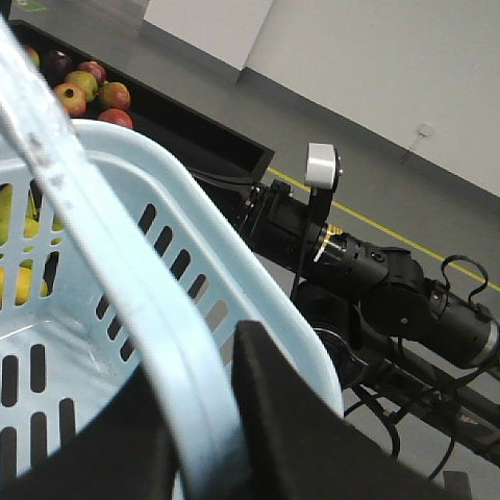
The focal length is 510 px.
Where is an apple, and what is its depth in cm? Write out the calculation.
Pixel: (113, 94)
Endpoints: (98, 96), (129, 96)
Size in the image = 129 − 98 = 31 px
Real size ≈ 7.1 cm
Depth = focal length × real size ÷ size in the image = 510 × 7.1 ÷ 31 = 116.8 cm
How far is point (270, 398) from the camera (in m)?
0.08
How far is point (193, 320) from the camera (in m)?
0.09
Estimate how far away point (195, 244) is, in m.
0.25
